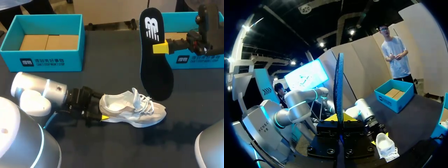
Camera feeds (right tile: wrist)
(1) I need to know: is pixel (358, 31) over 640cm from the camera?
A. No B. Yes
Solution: A. No
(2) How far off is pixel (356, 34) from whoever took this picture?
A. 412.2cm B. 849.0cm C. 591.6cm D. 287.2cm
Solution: A. 412.2cm
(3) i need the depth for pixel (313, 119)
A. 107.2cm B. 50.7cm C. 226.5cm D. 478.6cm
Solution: C. 226.5cm
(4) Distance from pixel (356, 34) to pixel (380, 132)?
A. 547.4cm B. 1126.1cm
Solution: A. 547.4cm
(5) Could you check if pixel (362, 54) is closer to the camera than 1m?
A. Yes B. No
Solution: B. No
